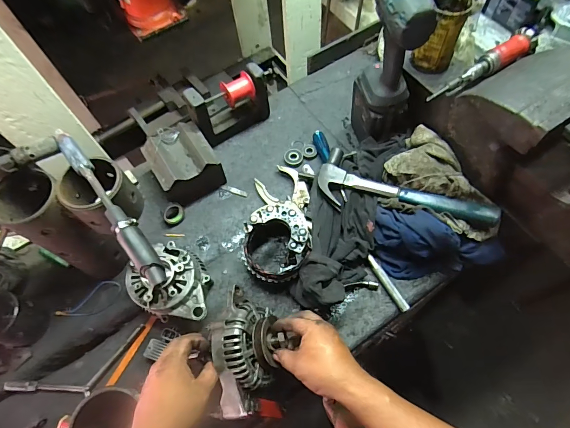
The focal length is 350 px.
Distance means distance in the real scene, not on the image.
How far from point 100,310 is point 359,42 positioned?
2.754ft

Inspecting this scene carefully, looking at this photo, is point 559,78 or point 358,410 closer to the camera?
point 358,410

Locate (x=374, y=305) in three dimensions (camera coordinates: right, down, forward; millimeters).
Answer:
(168, 172, 624)

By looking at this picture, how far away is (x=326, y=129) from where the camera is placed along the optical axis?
81.7cm

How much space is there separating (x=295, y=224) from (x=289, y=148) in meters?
0.266

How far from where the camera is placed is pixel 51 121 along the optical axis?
0.738 meters

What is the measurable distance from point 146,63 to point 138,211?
6.290ft

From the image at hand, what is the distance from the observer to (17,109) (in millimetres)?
696

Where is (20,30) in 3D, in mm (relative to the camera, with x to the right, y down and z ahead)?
(-596, -409, 852)

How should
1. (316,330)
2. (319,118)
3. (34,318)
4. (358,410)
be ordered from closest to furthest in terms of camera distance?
(358,410) < (316,330) < (34,318) < (319,118)

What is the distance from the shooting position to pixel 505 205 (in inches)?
24.39

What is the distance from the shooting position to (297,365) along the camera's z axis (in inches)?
17.78

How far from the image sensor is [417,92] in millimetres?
654

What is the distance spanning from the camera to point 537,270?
1206 millimetres

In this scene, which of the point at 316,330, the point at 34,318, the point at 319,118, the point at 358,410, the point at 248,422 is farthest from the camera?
the point at 319,118

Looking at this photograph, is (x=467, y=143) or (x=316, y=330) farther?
(x=467, y=143)

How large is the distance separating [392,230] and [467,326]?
3.194 ft

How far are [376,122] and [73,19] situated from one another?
2232 mm

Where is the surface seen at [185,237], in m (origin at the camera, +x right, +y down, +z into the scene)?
(-0.198, 0.050, 0.708)

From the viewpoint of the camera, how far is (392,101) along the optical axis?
64.6 cm

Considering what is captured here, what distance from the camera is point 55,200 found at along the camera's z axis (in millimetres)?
496

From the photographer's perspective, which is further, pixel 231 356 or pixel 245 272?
pixel 245 272

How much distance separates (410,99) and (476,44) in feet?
1.120
